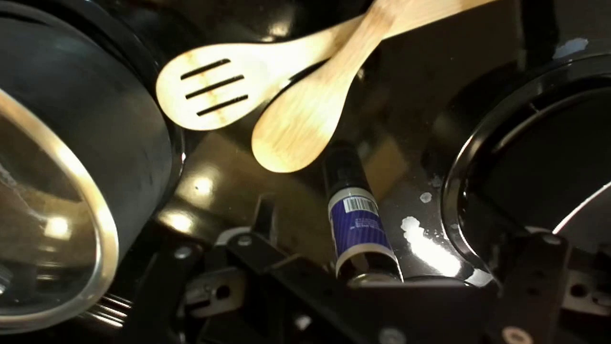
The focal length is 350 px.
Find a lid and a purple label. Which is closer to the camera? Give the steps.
Lid: pixel (58, 230), depth ≈ 18.5 cm
Purple label: pixel (355, 219), depth ≈ 27.9 cm
Compare the depths: 18.5 < 27.9
Answer: lid
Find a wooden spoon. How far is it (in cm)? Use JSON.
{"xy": [296, 125], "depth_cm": 28.2}
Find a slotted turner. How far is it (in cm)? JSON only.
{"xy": [217, 81], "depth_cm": 26.8}
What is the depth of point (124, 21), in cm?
25.2
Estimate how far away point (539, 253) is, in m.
0.107
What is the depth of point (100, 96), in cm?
20.1
